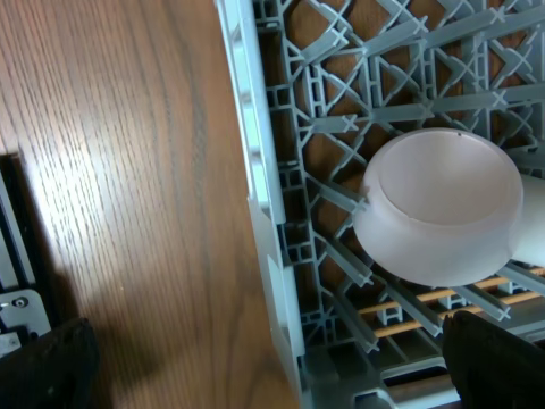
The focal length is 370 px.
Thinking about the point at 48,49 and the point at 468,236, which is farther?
the point at 48,49

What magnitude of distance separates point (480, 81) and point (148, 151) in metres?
0.29

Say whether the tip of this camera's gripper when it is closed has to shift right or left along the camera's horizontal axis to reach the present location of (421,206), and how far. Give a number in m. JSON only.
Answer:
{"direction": "right", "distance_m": 0.098}

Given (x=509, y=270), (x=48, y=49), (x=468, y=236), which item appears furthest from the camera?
(x=509, y=270)

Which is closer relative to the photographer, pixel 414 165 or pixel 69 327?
pixel 69 327

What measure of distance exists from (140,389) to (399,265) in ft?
0.86

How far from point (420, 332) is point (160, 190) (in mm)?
275

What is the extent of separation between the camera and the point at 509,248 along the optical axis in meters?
0.24

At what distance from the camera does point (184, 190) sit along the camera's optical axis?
312 millimetres

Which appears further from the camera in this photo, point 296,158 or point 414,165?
point 296,158

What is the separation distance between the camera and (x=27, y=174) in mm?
289

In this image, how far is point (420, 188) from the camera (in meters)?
0.24

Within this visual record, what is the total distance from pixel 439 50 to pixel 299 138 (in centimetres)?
13.8

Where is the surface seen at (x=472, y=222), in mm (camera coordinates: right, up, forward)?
(121, -11, 224)

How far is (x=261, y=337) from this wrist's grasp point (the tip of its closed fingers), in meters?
0.27

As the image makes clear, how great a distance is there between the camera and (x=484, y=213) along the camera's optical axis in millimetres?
226

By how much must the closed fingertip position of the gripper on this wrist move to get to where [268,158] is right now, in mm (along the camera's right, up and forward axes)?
(0, 62, 129)

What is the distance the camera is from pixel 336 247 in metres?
0.32

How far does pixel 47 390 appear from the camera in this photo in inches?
3.06

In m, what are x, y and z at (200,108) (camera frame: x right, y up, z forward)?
(-0.059, 0.079, 0.302)

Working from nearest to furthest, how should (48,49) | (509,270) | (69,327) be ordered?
(69,327) < (48,49) < (509,270)

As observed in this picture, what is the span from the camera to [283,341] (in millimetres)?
289

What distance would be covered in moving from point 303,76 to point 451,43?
0.422 ft

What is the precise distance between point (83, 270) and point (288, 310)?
18.6 cm

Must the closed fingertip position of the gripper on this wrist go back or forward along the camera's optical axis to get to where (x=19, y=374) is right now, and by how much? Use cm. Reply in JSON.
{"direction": "back", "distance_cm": 2.7}

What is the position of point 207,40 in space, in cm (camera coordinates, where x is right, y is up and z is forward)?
(-5.2, 13.1, 29.3)

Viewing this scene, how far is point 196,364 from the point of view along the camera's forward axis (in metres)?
0.34
